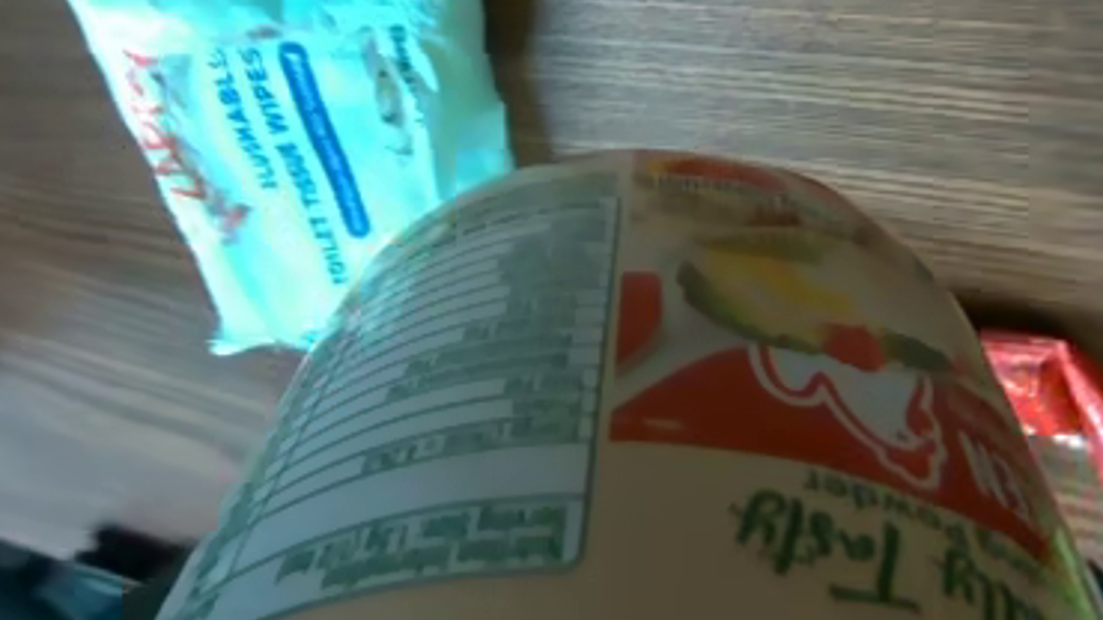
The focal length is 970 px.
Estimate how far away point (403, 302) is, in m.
0.09
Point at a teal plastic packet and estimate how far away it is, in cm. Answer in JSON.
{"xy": [278, 19], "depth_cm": 16.3}
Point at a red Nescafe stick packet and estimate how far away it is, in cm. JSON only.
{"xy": [1080, 406], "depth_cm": 20.1}
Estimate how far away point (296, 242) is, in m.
0.20
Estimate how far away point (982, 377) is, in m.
0.09
